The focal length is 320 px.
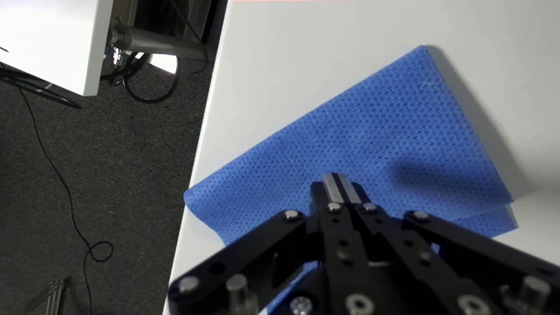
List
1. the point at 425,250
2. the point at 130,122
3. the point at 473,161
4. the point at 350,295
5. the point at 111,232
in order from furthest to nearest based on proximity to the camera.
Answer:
the point at 111,232, the point at 130,122, the point at 473,161, the point at 425,250, the point at 350,295

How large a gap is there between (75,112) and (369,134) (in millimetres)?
1420

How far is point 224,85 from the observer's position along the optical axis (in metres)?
0.221

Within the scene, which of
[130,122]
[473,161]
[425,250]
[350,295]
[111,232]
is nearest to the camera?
[350,295]

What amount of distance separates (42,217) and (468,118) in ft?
5.841

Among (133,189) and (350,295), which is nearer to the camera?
(350,295)

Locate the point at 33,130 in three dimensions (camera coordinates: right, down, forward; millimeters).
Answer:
(-1045, -122, 1360)

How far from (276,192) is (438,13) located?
0.149m

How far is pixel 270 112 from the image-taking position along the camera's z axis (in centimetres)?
22.1

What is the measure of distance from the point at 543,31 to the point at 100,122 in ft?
4.644

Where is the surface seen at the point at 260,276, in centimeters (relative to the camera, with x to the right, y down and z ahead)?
(-0.6, 3.6, 9.8)

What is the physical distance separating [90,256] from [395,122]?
5.516 feet

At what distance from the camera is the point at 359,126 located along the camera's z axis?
19.9cm

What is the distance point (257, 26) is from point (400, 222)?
0.149 metres

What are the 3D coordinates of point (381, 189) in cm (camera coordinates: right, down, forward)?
(6.7, 2.0, 21.1)

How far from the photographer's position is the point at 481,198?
0.656 feet

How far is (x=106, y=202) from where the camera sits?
1.406 m

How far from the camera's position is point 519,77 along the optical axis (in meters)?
0.190

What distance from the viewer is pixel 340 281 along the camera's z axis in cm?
8.4

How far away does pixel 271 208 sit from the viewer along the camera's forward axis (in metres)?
0.230

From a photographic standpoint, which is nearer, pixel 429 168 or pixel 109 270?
pixel 429 168

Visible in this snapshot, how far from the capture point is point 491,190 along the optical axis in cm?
19.7

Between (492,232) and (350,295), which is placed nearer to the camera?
(350,295)
